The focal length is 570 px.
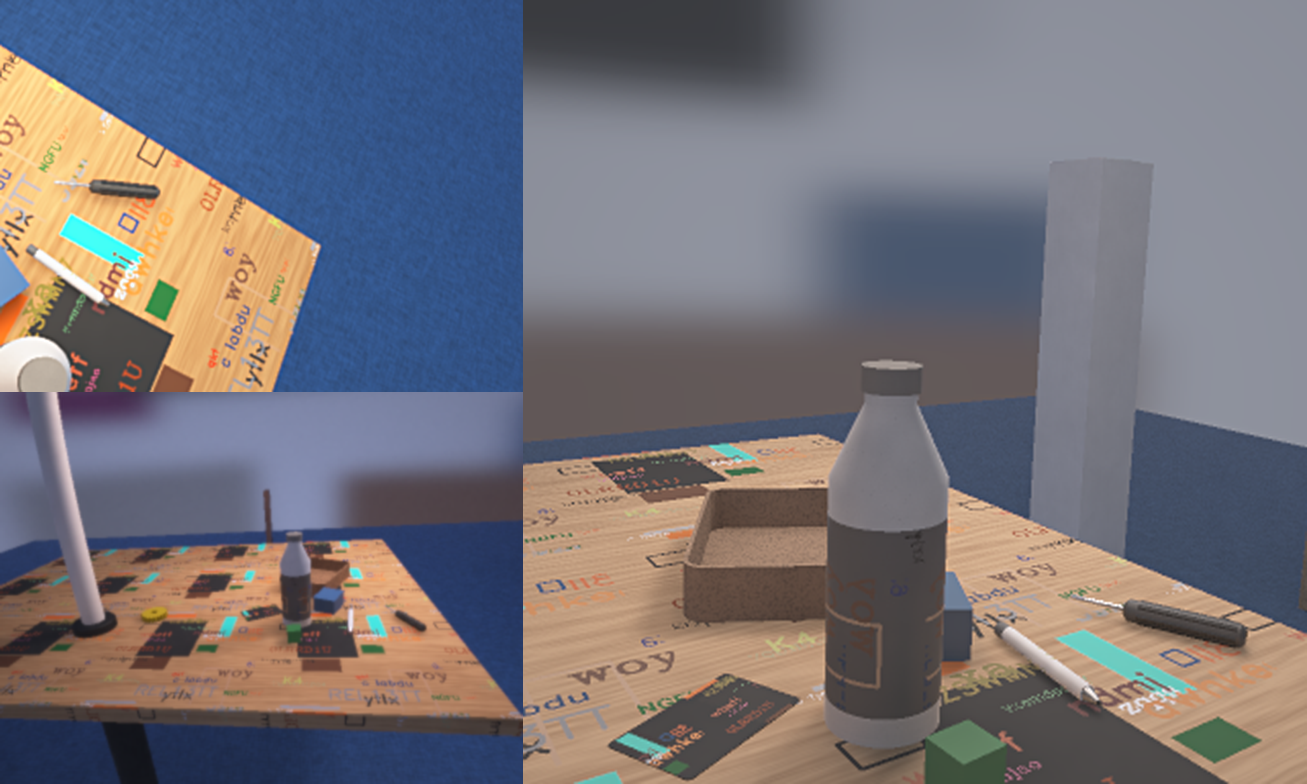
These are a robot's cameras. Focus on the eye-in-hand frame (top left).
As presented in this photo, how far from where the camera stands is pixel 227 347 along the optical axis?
0.619 m

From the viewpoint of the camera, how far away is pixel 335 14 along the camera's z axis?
2.112 meters

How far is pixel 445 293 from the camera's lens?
6.606 feet

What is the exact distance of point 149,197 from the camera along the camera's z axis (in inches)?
23.92

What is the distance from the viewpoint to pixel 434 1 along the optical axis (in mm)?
2431

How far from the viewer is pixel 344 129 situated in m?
1.980

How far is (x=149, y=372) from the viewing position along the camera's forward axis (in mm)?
565

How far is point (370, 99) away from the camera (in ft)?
6.837

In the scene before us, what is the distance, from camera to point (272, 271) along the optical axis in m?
0.676
